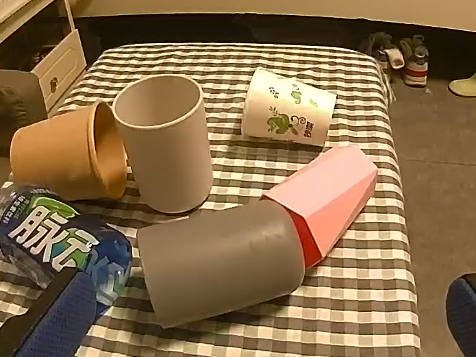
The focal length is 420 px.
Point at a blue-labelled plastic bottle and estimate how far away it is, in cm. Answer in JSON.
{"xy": [61, 239], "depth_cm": 25.5}
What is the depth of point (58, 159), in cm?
31.6
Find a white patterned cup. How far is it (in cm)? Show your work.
Position in the image: (291, 105)
Edge pixels: (244, 102), (332, 119)
Span in pixels = √((332 - 244)² + (119 - 102)²) = 90 px
Physical span ≈ 8.2 cm
Distance = focal length × physical span / span in pixels = 420 × 8.2 / 90 = 38.3 cm
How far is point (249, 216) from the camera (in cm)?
27.3
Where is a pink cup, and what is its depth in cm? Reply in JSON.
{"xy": [329, 201], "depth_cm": 29.5}
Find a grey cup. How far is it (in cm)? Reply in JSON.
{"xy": [222, 263], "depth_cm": 25.4}
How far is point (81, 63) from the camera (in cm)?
136.1
